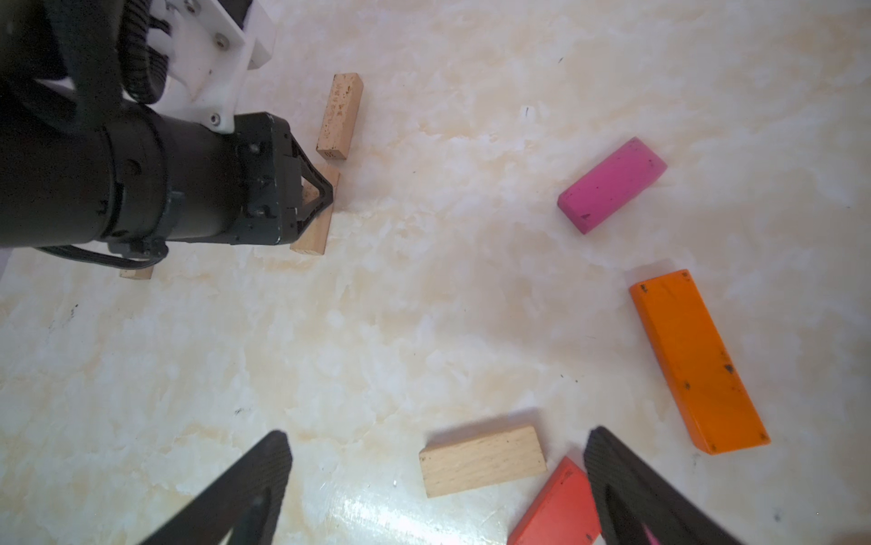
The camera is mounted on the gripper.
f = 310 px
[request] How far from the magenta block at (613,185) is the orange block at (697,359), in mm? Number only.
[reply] 106
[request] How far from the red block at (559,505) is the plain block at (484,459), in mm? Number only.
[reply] 45
